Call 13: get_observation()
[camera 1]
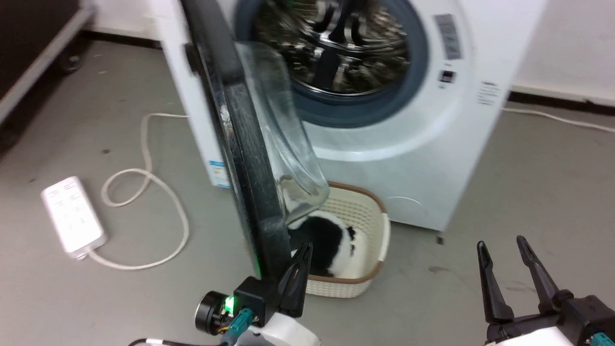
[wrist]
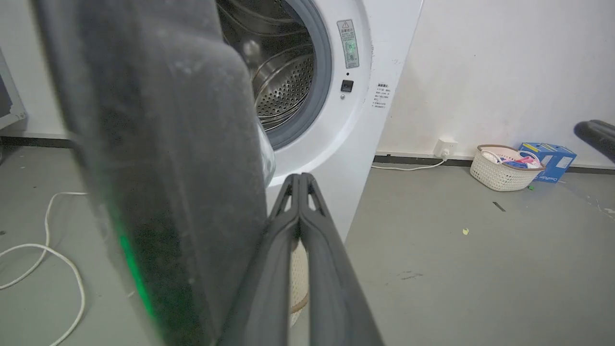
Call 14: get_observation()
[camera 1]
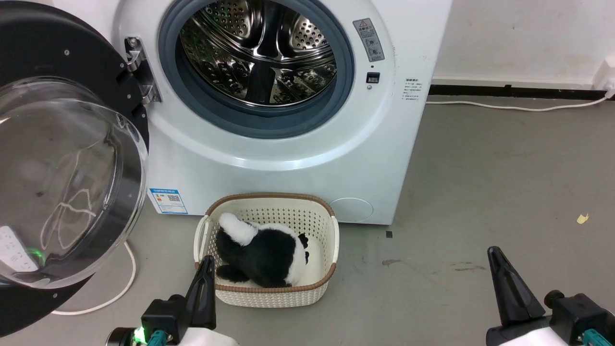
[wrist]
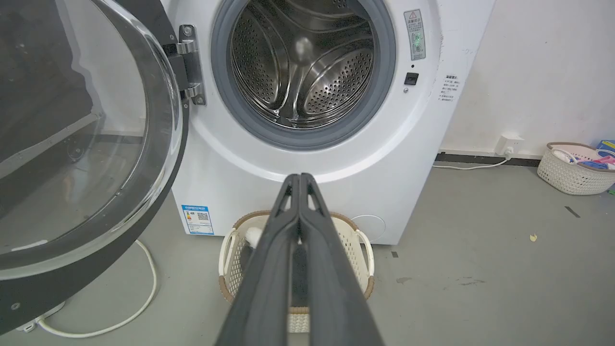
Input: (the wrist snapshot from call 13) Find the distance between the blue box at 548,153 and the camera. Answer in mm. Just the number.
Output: 1174
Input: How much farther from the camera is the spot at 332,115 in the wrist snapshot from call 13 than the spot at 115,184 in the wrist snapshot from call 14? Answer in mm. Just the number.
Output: 160
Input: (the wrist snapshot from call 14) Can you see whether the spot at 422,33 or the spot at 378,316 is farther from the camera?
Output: spot at 378,316
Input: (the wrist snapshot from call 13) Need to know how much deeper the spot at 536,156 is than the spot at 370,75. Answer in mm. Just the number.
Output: 719
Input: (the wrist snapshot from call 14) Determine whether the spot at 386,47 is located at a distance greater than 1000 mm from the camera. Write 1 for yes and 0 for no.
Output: 0
